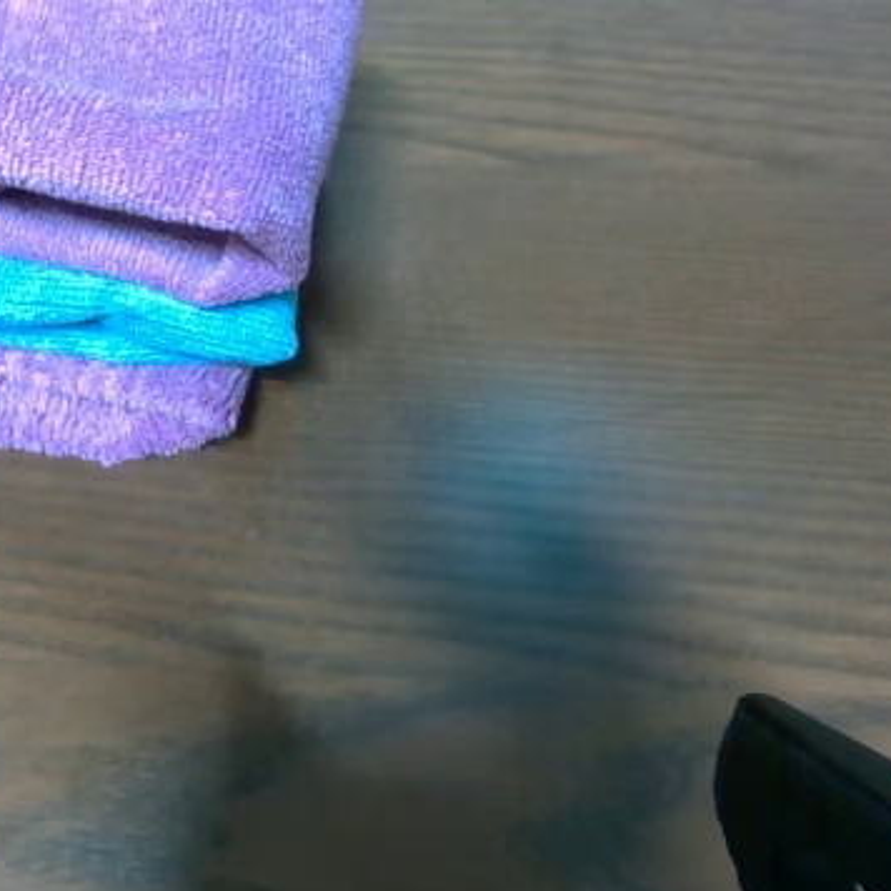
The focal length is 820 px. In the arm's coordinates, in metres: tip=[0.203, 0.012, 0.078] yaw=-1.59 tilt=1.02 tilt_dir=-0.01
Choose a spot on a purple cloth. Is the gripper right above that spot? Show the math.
Purple cloth: at (93, 136)
Spot straight below the gripper: (329, 842)
Gap right in the image ~ -0.048 m
Gap up in the image ~ 0.117 m
Image right, in the arm's axes = (cos(yaw), sin(yaw)) = (cos(-1.59), sin(-1.59)) = (-0.019, -1.000)
Image up, in the arm's axes = (-sin(yaw), cos(yaw)) = (1.000, -0.019)
Move = gap right * image right + gap up * image up = -0.048 * (-0.019, -1.000) + 0.117 * (1.000, -0.019) = (0.118, 0.046) m
Target = tip + move = (0.203, 0.012) + (0.118, 0.046) = (0.321, 0.058) m
Length of the move = sqrt(0.118**2 + 0.046**2) = 0.127 m
Lined up (within 0.02 m)? 0.127 >= 0.02, so no
